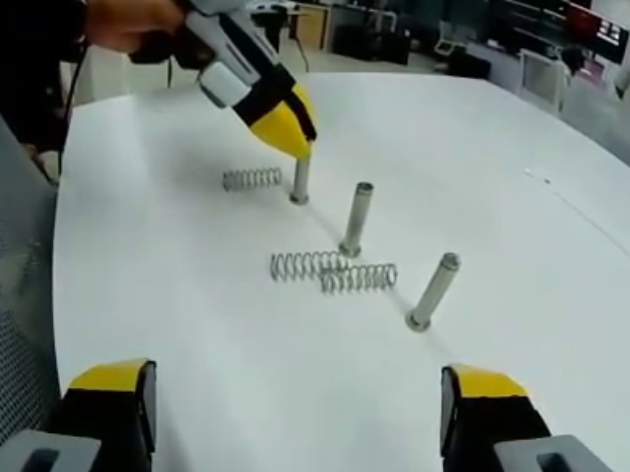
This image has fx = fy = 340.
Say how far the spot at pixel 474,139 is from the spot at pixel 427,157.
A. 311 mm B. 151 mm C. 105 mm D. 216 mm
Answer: B.
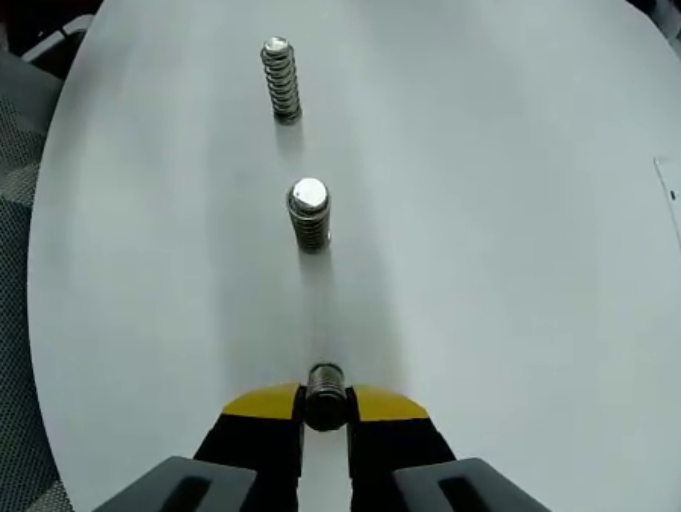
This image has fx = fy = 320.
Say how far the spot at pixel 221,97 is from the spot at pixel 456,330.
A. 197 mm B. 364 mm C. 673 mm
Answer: A.
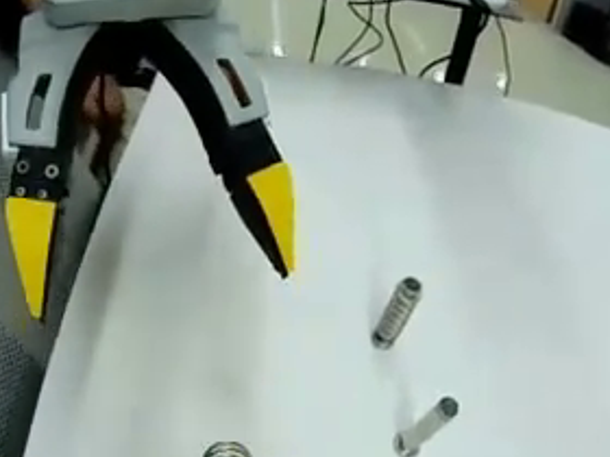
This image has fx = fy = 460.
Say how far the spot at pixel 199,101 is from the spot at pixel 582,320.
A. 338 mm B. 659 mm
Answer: A.
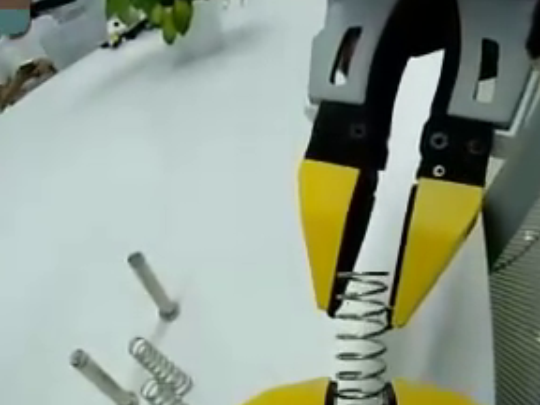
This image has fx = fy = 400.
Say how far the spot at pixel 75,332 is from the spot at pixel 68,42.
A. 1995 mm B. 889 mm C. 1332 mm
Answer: C.
